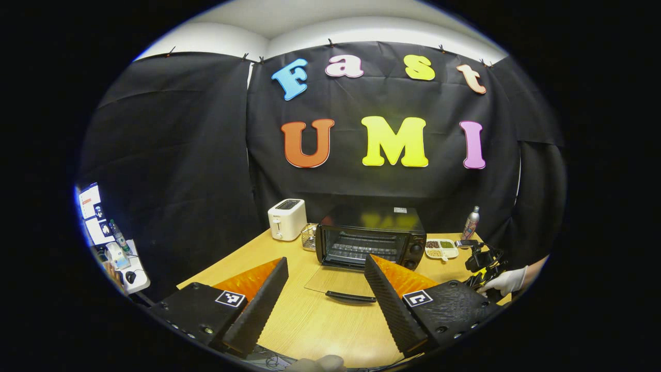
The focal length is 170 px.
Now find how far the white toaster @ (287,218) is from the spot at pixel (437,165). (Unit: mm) 775
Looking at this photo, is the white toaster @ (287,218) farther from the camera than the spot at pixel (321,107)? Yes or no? no
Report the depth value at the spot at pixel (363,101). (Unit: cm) 74.2
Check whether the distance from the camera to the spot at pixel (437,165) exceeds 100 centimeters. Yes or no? no
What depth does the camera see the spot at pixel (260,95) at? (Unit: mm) 833
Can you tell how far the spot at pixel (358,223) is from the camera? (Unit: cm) 48.6
